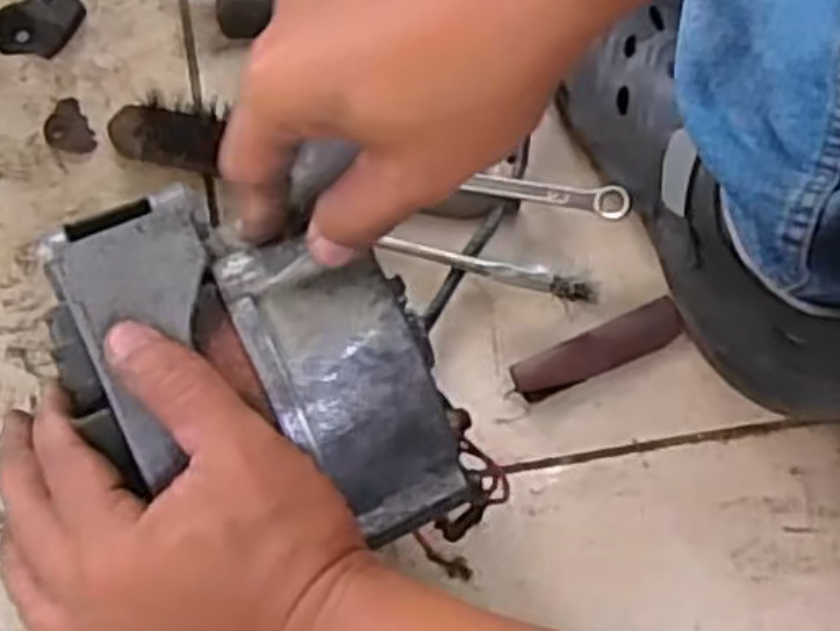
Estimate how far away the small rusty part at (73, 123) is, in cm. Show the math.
Edge pixels: (70, 97), (70, 155)
Actual span ~ 3.4 cm
Span in the image = 155 - 97 = 58 px
Focal length ~ 1010 px
Distance from the camera = focal length * actual span / span in the image = 1010 * 3.4 / 58 = 59.2 cm
